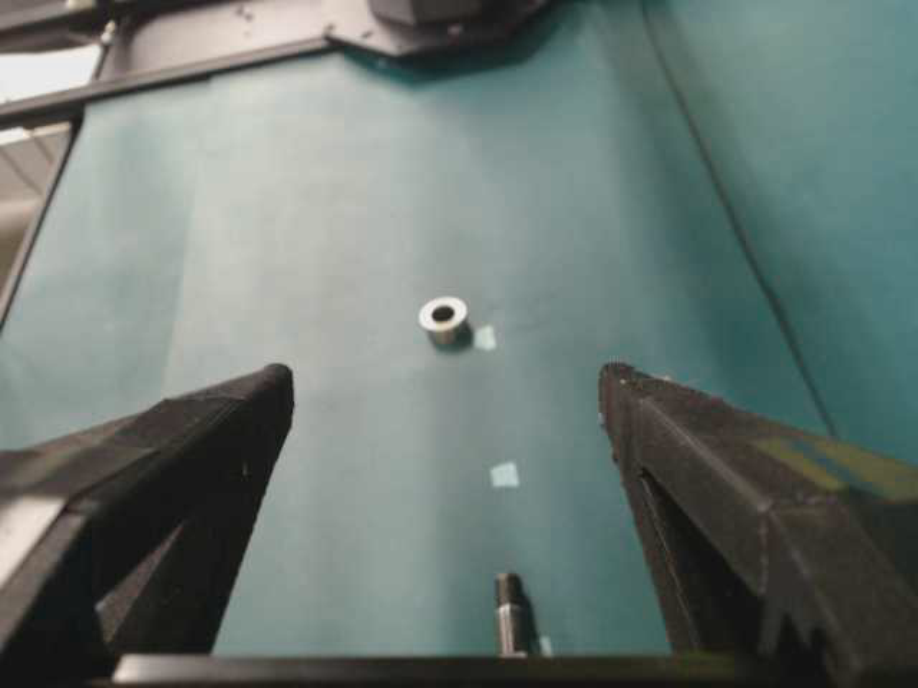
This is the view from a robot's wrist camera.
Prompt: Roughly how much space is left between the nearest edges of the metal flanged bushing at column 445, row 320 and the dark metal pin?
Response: 14.5 cm

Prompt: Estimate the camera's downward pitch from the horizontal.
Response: 46 degrees

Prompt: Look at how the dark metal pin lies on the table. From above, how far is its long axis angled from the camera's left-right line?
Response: 88 degrees

